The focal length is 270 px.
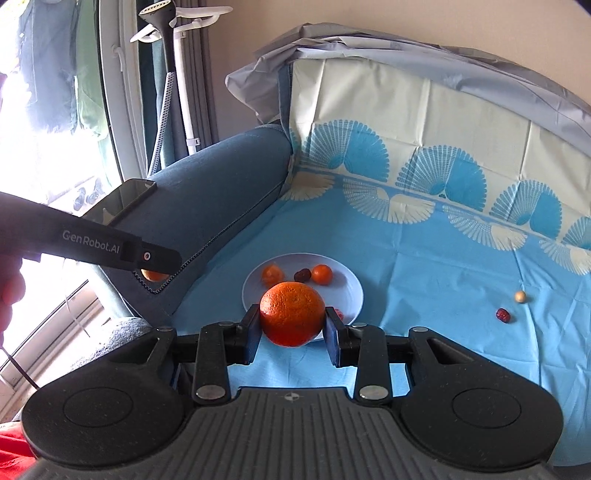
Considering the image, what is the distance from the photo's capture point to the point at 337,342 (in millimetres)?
97

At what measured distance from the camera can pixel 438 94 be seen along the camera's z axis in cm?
57.4

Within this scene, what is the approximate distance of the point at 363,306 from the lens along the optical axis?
1.444 feet

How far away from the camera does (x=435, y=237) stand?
58.8cm

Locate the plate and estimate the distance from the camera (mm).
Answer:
(351, 284), 463 mm

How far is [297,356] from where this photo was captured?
368mm

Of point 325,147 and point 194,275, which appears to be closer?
point 194,275

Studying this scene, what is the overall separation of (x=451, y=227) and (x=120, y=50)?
1.317 metres

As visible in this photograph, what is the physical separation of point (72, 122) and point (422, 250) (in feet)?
6.083

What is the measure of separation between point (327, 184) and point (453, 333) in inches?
20.92

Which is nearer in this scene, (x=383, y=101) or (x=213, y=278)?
(x=213, y=278)

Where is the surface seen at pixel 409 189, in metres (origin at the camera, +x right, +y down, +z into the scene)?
(0.321, -0.161, 0.712)

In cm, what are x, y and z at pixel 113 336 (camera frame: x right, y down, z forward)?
(-24.4, 12.0, 30.4)

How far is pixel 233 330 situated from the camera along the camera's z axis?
3.88 inches

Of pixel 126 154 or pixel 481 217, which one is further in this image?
pixel 126 154

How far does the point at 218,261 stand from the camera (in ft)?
1.695

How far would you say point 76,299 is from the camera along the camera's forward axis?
88.8 cm

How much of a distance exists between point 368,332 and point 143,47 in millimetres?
1106
